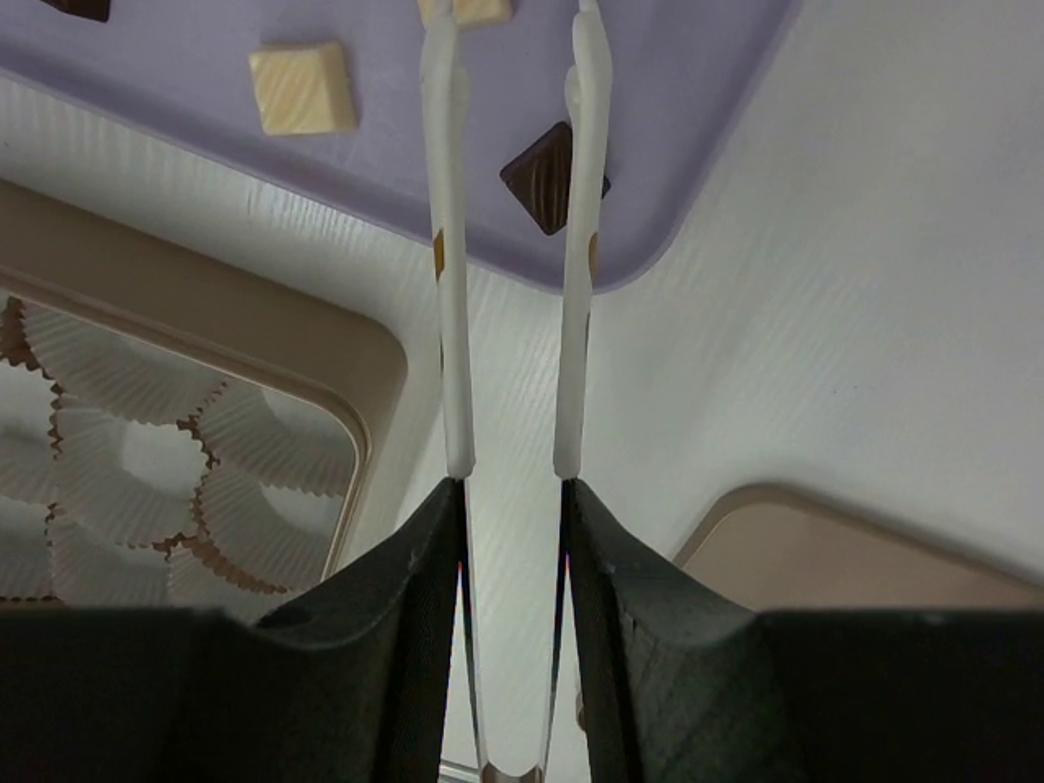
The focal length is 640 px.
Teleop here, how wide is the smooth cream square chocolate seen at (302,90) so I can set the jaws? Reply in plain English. 0.028m
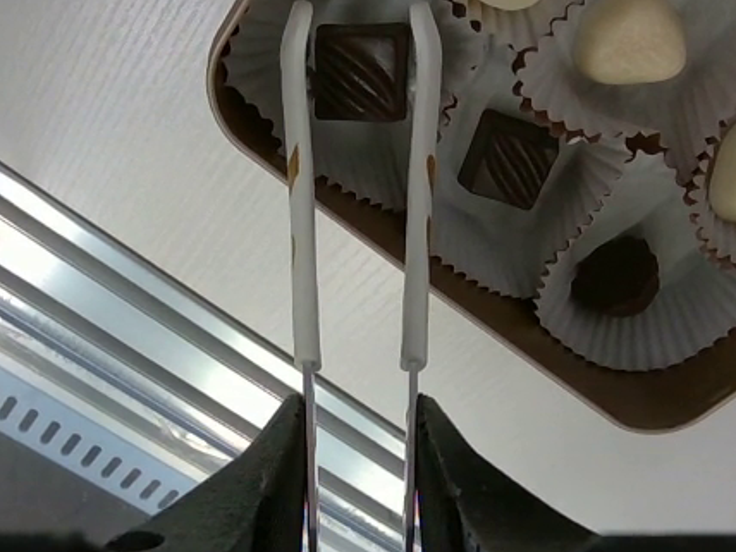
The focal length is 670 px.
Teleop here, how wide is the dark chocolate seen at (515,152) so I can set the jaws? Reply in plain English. 0.026m
